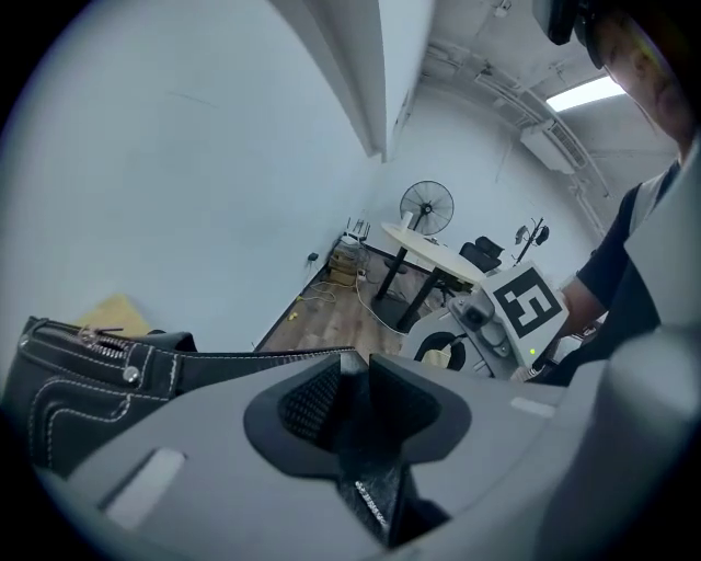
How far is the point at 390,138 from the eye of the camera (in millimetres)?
1219

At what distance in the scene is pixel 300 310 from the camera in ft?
3.896

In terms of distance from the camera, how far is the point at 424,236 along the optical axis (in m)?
1.476

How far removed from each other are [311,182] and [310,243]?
41.6cm

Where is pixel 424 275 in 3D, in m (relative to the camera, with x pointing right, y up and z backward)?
(1.217, 0.038, -2.629)

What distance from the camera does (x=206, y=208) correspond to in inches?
10.31

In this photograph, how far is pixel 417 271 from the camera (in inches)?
105.63

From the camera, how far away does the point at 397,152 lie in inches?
74.18

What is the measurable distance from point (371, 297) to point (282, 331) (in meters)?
0.926

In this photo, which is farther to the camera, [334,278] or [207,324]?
[334,278]

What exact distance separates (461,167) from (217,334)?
2.924 metres

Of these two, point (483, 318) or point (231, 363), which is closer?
point (231, 363)

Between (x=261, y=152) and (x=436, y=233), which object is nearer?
(x=261, y=152)

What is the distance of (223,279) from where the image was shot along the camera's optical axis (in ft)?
1.334

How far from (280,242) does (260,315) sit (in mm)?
364

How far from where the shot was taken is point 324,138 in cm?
56.2

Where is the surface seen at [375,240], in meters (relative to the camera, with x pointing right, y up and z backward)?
(0.365, 0.582, -2.513)

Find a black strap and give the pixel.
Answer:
(253, 356)
